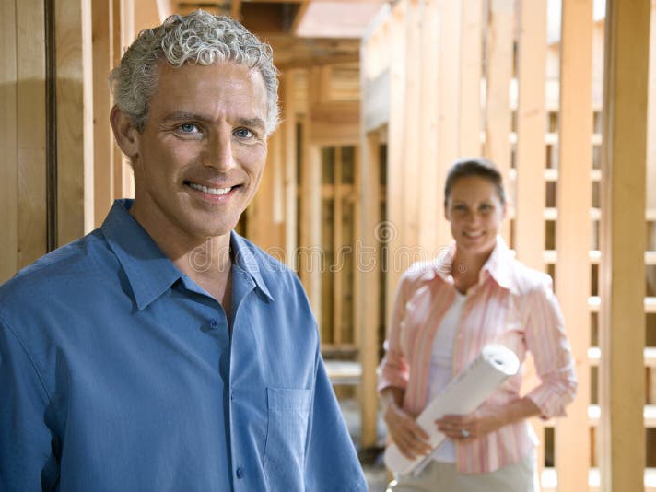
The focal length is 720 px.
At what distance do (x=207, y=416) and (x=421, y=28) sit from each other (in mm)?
3215

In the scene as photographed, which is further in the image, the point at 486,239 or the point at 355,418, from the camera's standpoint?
the point at 355,418

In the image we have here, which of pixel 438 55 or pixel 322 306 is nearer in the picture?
pixel 438 55

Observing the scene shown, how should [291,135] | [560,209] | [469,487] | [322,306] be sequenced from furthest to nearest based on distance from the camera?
[322,306] → [291,135] → [560,209] → [469,487]

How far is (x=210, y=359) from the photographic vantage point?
1120 mm

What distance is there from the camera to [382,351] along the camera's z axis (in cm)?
792

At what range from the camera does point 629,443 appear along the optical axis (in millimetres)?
2115

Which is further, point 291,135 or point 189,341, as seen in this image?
point 291,135

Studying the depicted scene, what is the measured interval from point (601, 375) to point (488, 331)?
0.36 m

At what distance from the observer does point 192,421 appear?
1.07 meters

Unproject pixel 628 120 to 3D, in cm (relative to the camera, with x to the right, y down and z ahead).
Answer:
(85, -36, 205)

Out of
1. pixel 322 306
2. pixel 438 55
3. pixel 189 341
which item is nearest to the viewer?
pixel 189 341

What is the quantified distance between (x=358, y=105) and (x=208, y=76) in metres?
6.44

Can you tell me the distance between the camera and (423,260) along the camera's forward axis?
396 cm

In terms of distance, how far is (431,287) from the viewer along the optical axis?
2.47 m

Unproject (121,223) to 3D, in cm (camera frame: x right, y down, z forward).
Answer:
(-33, -4, 115)

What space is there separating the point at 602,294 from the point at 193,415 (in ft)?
5.01

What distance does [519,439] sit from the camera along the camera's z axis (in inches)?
87.6

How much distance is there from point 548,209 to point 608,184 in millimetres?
1998

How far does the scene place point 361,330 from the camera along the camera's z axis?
214 inches

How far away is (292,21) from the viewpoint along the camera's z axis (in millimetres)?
4852

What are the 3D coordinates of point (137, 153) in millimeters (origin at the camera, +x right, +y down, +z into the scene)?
(-312, -152, 1187)

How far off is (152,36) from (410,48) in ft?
10.5
